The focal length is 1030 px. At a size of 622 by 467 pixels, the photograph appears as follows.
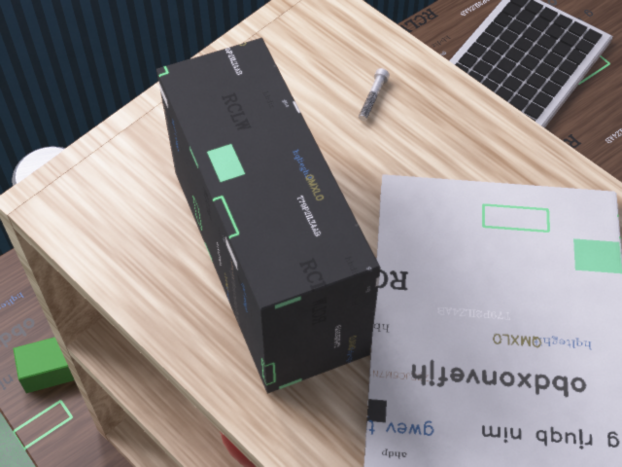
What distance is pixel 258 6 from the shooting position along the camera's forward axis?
1572mm

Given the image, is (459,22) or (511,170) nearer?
(511,170)

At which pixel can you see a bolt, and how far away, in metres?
(373, 92), 0.657 metres

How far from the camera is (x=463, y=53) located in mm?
1158

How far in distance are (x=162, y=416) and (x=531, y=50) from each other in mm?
642

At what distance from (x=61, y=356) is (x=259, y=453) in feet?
1.47

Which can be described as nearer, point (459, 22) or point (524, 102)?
point (524, 102)

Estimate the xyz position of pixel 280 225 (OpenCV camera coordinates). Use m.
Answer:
(-0.015, -0.004, 0.498)

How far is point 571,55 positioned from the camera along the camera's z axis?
115.3 cm

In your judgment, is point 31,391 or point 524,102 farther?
point 524,102

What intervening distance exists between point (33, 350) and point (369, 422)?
0.49 m

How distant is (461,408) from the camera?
0.54 m

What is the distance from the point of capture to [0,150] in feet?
4.71

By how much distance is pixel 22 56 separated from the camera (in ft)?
4.39

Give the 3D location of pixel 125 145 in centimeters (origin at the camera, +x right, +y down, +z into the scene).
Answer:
(-11.5, -5.5, 64.3)

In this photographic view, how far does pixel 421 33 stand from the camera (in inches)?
46.94

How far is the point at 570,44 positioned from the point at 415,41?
1.731 feet

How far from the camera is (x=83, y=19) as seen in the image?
1359mm
